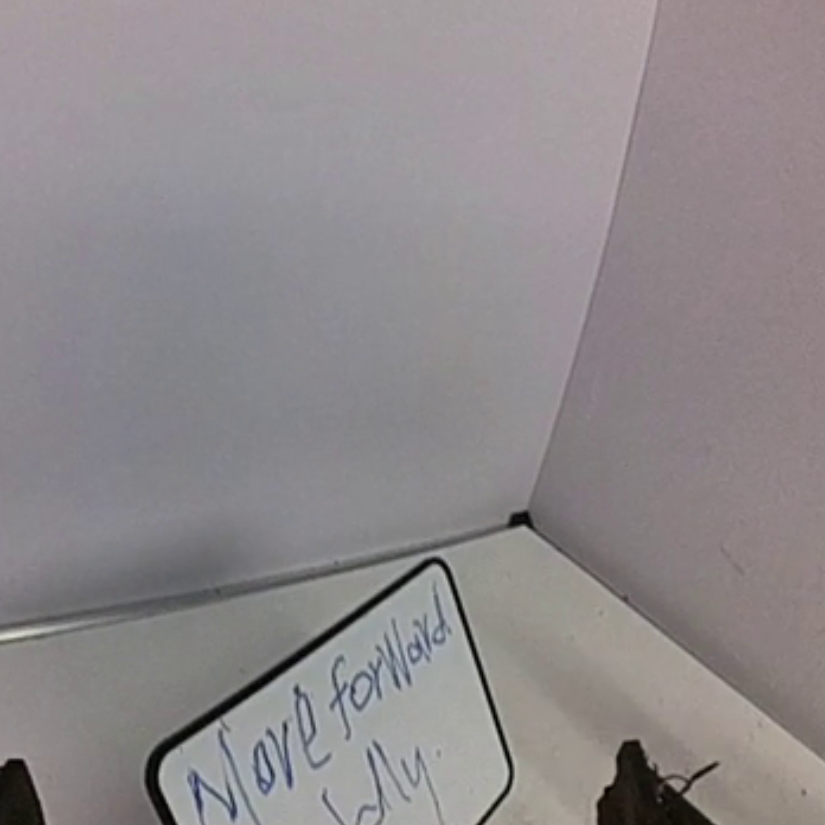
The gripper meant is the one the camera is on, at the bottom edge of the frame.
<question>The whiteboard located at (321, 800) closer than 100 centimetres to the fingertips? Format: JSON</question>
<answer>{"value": true}</answer>
